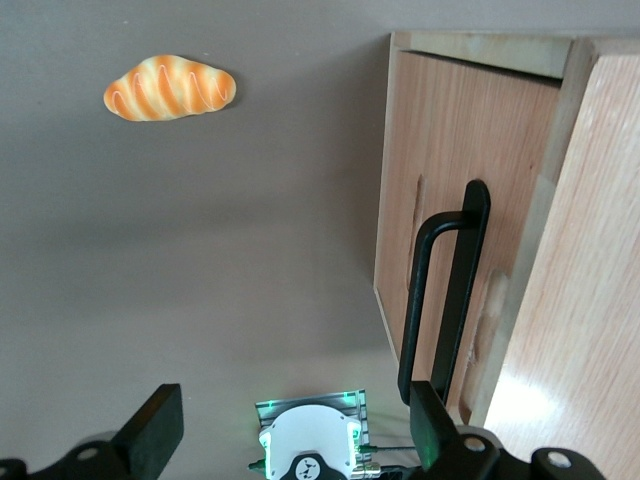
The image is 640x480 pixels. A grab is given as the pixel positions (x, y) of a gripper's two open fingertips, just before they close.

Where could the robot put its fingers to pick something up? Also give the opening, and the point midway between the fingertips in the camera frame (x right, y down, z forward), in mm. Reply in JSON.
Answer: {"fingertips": [[158, 44], [184, 125]], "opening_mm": 84, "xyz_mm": [-164, -172, 418]}

